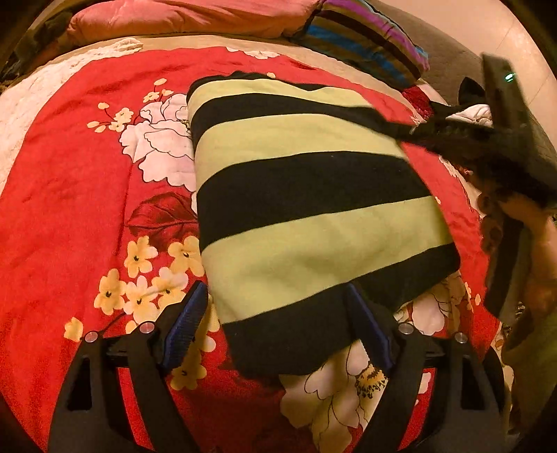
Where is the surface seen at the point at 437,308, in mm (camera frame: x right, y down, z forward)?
(166, 82, 164)

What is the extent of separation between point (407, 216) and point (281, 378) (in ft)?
0.442

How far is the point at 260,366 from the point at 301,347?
0.077ft

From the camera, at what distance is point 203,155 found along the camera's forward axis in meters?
0.127

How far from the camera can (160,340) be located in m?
0.067

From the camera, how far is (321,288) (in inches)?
4.22

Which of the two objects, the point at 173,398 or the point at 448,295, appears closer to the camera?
the point at 173,398

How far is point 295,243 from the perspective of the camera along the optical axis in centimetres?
10.5

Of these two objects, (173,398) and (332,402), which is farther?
(332,402)

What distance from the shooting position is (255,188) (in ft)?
0.366

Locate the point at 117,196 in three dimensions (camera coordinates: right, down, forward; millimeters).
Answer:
(-125, -26, 132)

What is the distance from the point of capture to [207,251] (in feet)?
0.360

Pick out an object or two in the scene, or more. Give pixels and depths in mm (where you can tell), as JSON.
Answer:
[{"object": "green-and-black striped garment", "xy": [296, 208], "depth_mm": 111}, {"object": "pink pillow", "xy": [191, 17]}, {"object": "red floral blanket", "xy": [70, 208]}, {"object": "striped pillow", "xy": [366, 38]}]

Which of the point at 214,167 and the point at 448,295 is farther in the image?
the point at 448,295

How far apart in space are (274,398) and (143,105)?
30.8 cm

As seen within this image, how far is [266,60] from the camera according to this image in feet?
1.041

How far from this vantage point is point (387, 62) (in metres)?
0.604

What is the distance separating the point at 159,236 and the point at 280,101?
0.136 m
